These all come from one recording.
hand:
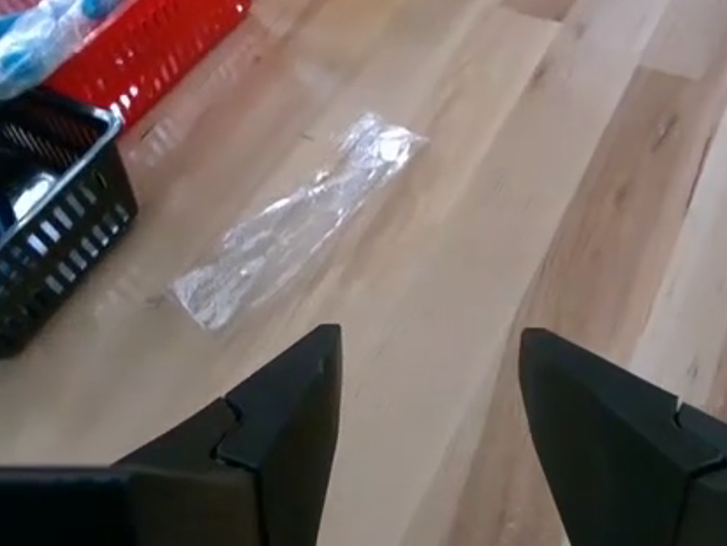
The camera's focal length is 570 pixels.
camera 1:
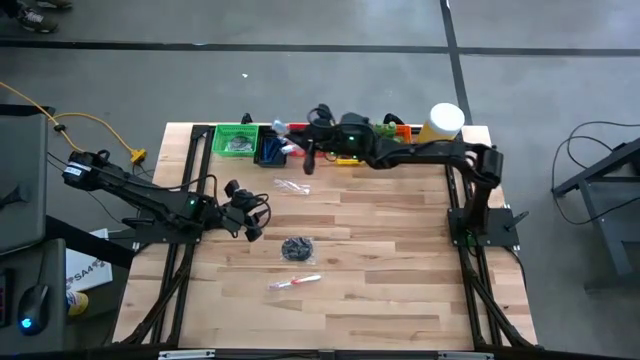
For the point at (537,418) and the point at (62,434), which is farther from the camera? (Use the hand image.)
point at (62,434)

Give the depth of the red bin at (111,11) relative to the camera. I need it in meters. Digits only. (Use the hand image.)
0.266

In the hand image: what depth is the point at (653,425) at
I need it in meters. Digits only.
0.067

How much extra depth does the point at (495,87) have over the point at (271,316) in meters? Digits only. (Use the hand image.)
0.046

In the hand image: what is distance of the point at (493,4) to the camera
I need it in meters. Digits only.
0.313

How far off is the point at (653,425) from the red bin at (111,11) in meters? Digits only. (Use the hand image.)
0.287

